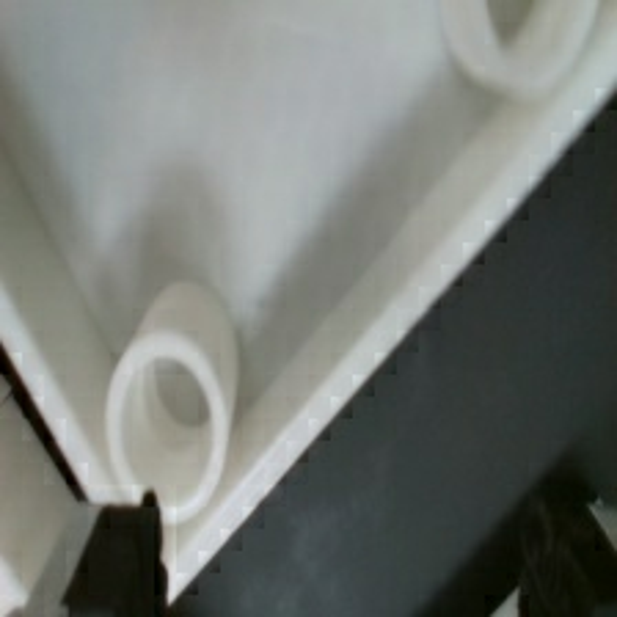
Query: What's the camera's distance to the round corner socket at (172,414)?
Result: The estimated depth of the round corner socket at (172,414) from the camera is 15.4cm.
